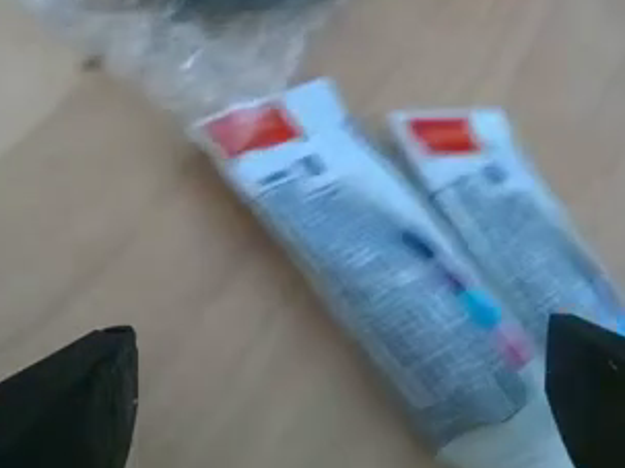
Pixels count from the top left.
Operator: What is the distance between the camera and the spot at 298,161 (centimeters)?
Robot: 12.6 centimeters
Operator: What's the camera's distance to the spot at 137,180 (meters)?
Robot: 0.123 meters
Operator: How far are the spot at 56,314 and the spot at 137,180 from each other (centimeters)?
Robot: 2.9 centimeters
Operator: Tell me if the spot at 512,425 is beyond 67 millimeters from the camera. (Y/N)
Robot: Y
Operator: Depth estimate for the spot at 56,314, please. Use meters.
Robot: 0.111 meters
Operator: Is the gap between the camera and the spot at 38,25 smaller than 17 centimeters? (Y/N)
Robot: Y
